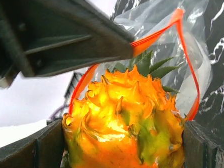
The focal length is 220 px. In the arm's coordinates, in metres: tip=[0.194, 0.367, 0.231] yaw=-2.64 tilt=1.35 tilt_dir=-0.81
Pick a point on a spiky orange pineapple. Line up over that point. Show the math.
Spiky orange pineapple: at (125, 138)
Spot straight below the gripper: (125, 125)
Offset right in the image: about 0.021 m
Offset up in the image: about -0.014 m
Image right, in the arm's axes = (cos(yaw), sin(yaw)) = (cos(-2.64), sin(-2.64)) = (-0.877, -0.481)
Image up, in the arm's axes = (-sin(yaw), cos(yaw)) = (0.481, -0.877)
Move = offset right * image right + offset up * image up = 0.021 * (-0.877, -0.481) + (-0.014) * (0.481, -0.877) = (-0.025, 0.002) m
Target = tip + move = (0.194, 0.367) + (-0.025, 0.002) = (0.169, 0.369) m
Length of the move = sqrt((-0.025)^2 + 0.002^2) = 0.025 m
Lined up before the move (within 0.02 m)? 0.025 >= 0.02, so no
